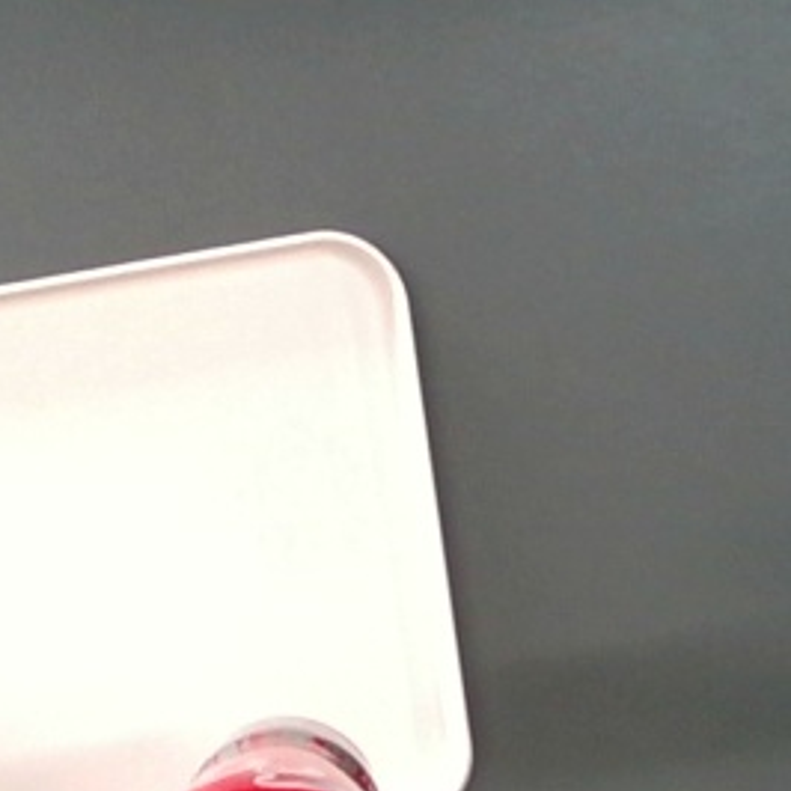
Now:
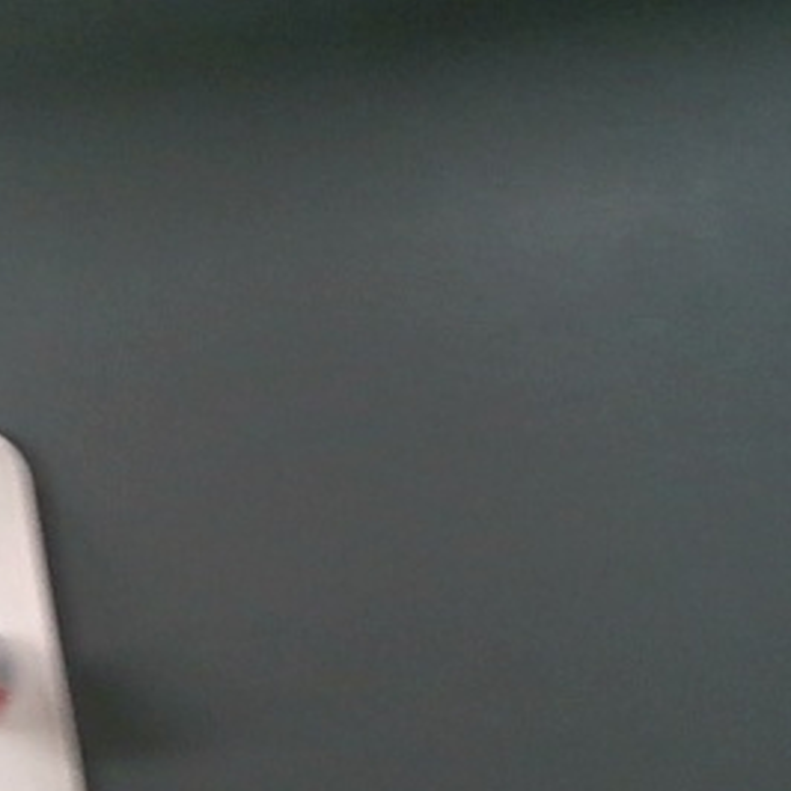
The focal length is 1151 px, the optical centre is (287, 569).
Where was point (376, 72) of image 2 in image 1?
out of view
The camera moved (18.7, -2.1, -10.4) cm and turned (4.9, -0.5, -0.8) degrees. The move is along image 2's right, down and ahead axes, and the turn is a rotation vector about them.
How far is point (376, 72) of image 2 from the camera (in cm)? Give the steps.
Same point in image 1: out of view, so can't triangulate
Depth ≈ 57.4 cm
